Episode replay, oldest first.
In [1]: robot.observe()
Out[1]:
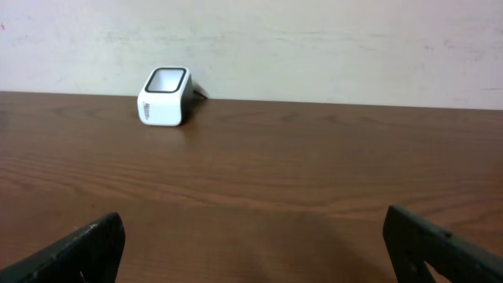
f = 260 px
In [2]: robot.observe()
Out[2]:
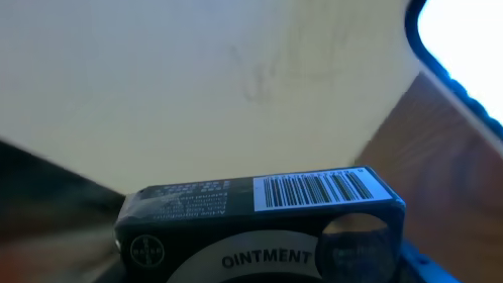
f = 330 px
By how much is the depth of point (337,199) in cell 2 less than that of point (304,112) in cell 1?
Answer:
18.5 inches
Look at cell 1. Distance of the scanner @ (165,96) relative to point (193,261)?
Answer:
12.2 inches
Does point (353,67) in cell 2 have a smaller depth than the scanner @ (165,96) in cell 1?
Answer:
yes
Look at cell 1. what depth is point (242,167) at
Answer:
15.1 inches
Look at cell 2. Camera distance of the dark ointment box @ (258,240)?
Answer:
2.8 inches
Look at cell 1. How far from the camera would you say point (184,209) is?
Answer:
12.4 inches
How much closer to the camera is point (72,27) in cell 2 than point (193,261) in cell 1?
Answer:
3.2 inches
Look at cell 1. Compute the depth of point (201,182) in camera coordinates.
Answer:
14.0 inches
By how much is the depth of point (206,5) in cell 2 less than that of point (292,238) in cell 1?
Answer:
4.2 inches
